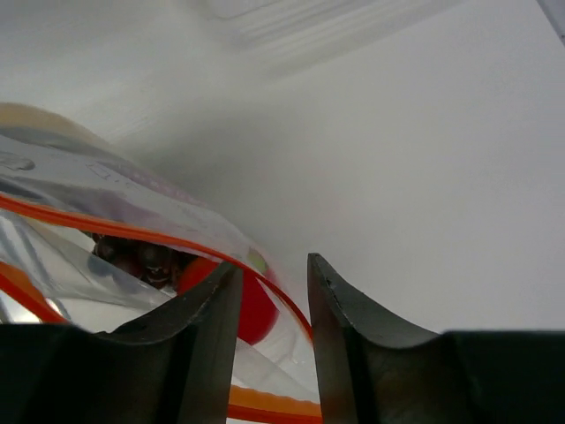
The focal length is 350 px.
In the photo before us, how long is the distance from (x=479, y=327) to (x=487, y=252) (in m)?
0.089

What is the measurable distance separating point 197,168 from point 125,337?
32.4 centimetres

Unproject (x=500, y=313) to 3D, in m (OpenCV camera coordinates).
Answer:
(0.259, 0.117, 0.407)

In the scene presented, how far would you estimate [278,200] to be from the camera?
15.07 inches

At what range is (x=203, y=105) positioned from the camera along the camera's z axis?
1.261 feet

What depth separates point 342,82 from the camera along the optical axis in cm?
41.5

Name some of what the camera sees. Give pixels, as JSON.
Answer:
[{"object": "red tomato", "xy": [252, 308]}]

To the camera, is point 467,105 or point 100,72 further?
point 467,105

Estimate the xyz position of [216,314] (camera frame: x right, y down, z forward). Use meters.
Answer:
(-0.018, 0.027, 0.094)

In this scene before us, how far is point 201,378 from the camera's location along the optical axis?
78 mm

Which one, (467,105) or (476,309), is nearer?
(476,309)

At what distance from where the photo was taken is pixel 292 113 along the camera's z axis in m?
0.400

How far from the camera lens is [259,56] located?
0.403m

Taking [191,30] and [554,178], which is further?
[554,178]

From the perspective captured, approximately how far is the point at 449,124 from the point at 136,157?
1.228ft

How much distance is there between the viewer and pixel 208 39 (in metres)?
0.396

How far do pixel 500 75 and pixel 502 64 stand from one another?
18 mm

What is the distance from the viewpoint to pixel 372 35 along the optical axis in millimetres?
431
